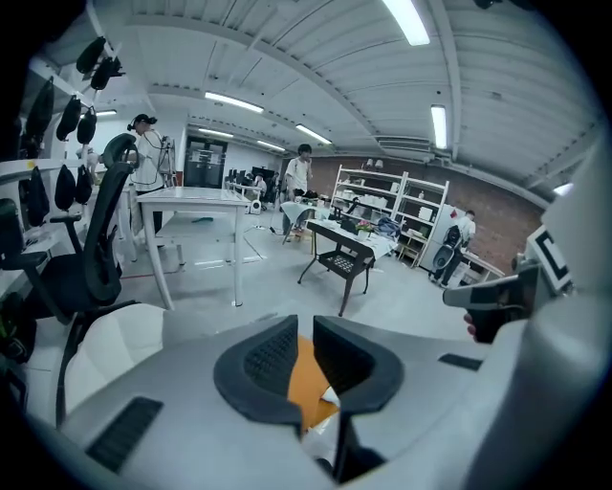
How far back from the lens is the spot at pixel [356, 149]? 4.24 metres.
How far back from the lens is the spot at pixel [193, 222]? 0.86 metres.
How far back from the lens is the spot at pixel [421, 144]? 2.41 metres.
How far back from the lens is the spot at pixel [338, 236]? 1.06 metres.
How far back from the lens is the spot at pixel [338, 289]? 1.52 metres.
